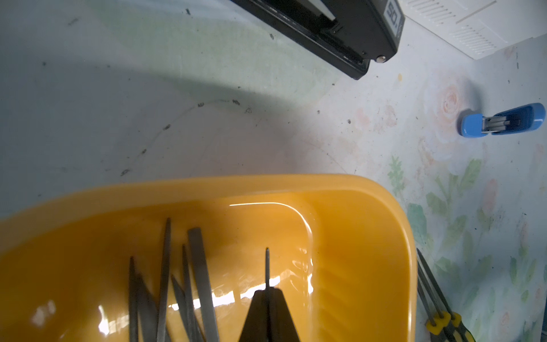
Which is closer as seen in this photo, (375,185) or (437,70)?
(375,185)

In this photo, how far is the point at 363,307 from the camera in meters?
0.121

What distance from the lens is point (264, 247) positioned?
0.131 metres

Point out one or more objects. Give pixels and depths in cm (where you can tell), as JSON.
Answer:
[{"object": "black stapler", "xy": [325, 29], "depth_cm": 12.4}, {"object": "small blue stapler", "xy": [502, 120]}]

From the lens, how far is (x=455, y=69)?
20.7 centimetres

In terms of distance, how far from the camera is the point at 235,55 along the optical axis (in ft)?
0.380

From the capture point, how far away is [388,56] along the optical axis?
0.421 ft

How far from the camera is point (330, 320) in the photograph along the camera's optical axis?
145 mm

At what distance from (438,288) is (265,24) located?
0.316 metres

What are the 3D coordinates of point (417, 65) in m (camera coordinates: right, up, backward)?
(0.142, 0.104, -0.182)

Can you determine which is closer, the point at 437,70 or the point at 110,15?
the point at 110,15

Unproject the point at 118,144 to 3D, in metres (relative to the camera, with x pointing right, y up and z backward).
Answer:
(-0.076, 0.018, -0.097)

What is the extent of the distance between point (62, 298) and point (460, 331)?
0.377 meters

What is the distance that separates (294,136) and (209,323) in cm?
12.6

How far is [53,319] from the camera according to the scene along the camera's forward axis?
8.4 centimetres

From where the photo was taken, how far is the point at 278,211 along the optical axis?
5.19 inches

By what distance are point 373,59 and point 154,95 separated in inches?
5.64
